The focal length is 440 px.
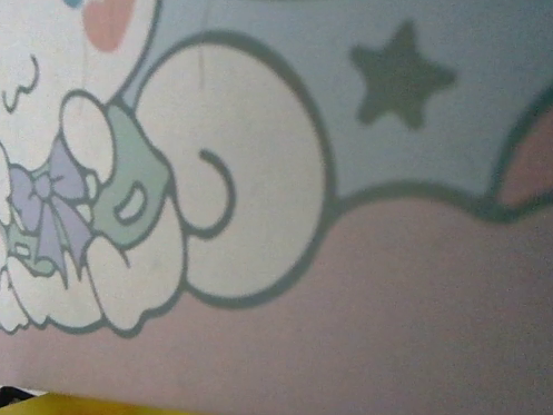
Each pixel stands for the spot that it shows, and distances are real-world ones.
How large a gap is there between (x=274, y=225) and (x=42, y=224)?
0.144 ft

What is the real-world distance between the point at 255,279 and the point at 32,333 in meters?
0.051

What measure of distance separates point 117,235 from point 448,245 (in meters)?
0.045

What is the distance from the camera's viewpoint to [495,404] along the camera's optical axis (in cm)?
4.2

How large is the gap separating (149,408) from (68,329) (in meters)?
0.019

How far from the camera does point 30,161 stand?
70 mm

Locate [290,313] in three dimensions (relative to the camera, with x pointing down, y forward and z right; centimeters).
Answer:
(1.3, 5.2, 0.2)

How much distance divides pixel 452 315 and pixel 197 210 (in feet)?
0.105

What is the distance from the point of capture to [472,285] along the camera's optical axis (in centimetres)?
4.2

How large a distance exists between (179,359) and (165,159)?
2.8 cm

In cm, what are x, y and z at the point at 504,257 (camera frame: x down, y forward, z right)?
(0.5, 4.1, 2.2)

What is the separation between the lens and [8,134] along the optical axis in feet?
0.238

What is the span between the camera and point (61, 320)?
2.90 inches

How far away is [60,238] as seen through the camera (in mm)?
70

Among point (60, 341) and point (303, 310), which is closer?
point (303, 310)

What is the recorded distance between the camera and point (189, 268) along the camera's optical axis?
0.189 ft

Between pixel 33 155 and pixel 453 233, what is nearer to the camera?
pixel 453 233

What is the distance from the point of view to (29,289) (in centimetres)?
7.7

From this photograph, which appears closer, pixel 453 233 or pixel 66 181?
pixel 453 233

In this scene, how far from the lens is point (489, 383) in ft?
0.137

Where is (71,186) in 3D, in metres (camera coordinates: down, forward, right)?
(-0.003, 0.066, -0.031)
